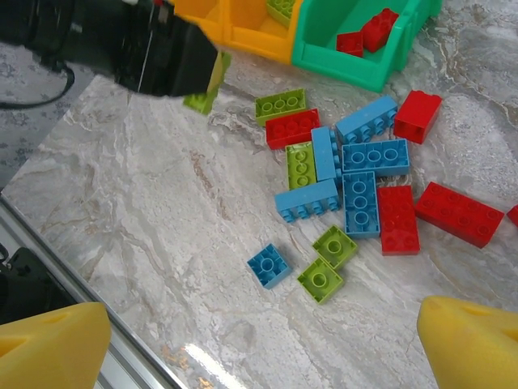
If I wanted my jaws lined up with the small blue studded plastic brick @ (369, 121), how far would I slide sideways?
11.5 centimeters right
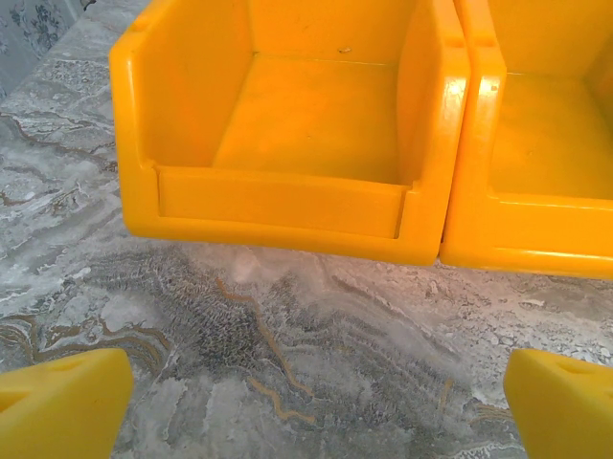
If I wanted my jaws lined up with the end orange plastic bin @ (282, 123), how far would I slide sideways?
2.0 centimeters left
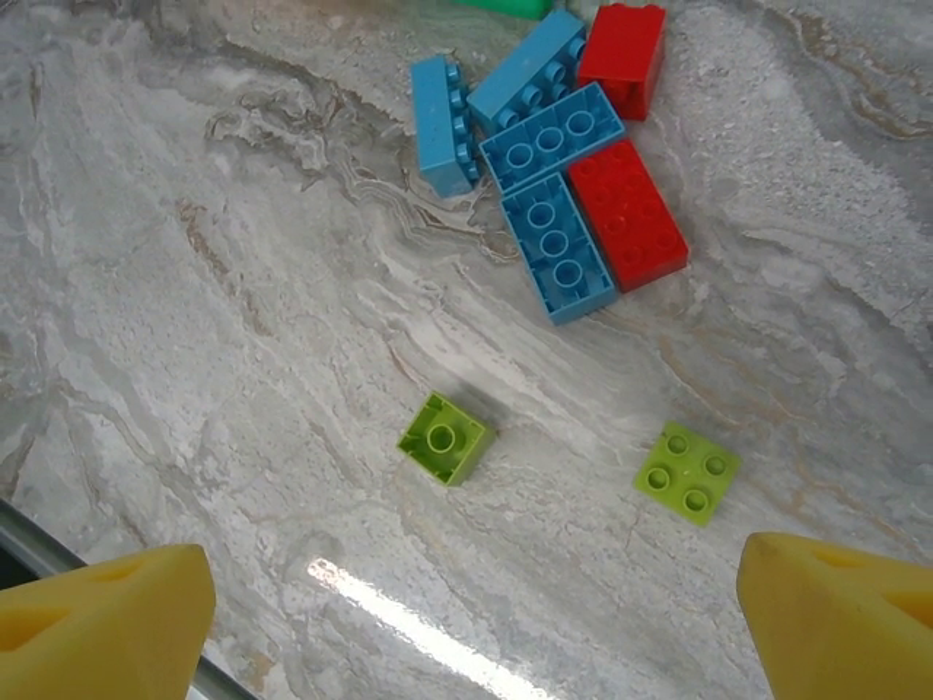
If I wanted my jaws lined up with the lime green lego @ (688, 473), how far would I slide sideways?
8.8 centimeters right
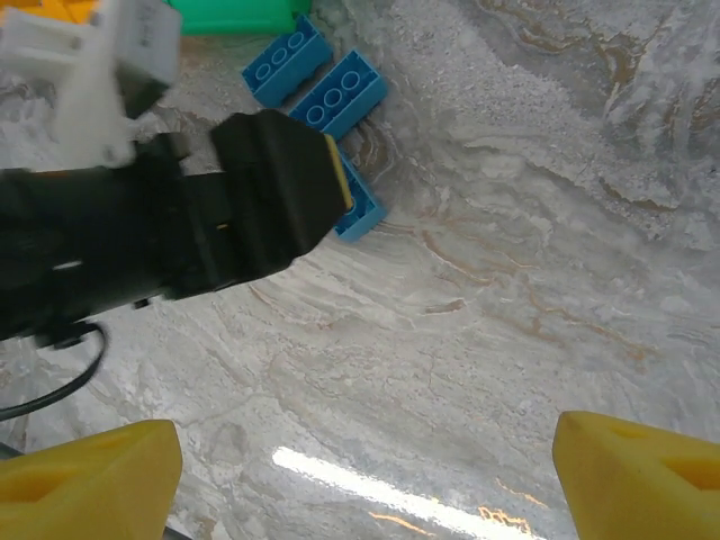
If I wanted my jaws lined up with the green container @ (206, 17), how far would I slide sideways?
11.7 centimeters left
